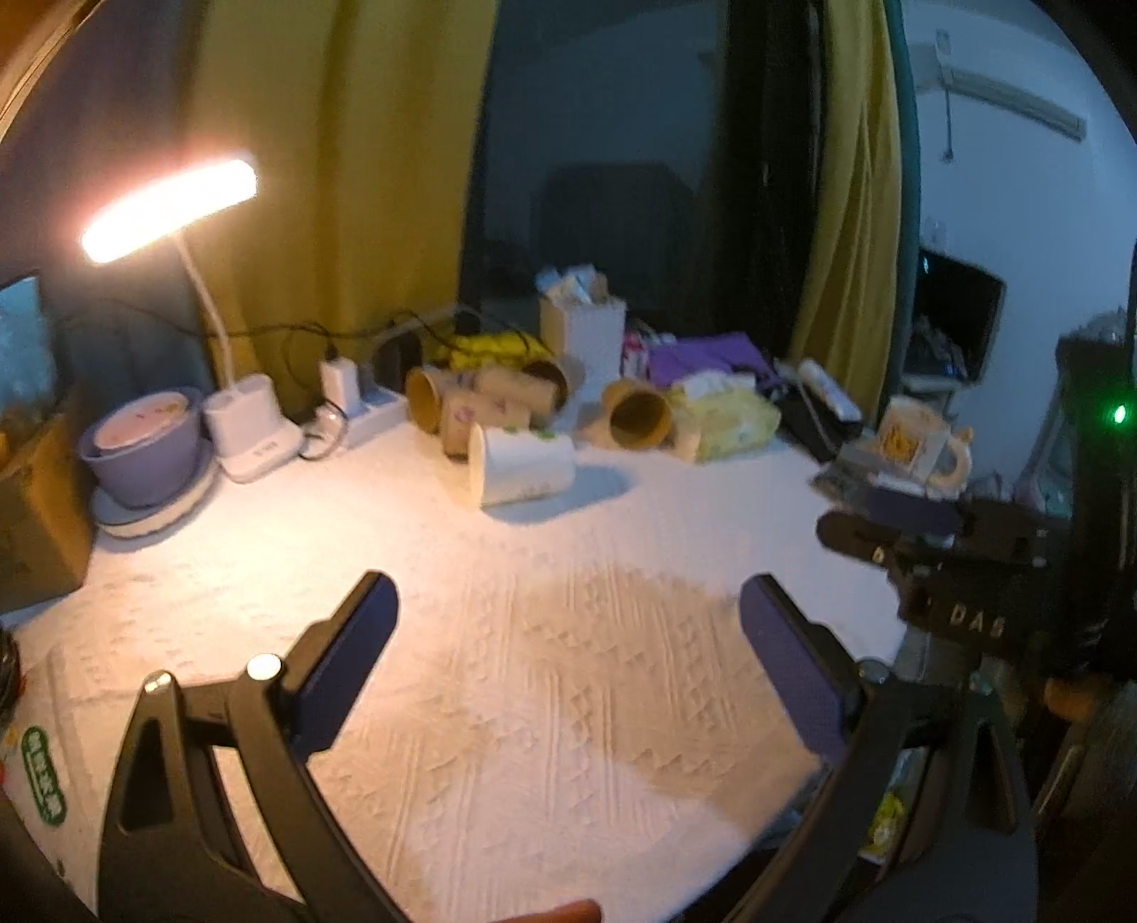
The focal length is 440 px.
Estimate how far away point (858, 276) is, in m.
0.862
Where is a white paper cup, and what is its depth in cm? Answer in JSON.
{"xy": [515, 466], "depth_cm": 34.8}
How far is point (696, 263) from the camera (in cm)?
107.7
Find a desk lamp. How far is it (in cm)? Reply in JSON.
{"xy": [250, 431], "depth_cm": 39.1}
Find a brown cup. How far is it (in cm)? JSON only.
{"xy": [463, 408], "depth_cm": 40.7}
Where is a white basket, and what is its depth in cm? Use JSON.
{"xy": [582, 331], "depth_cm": 56.4}
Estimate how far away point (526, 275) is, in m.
0.692
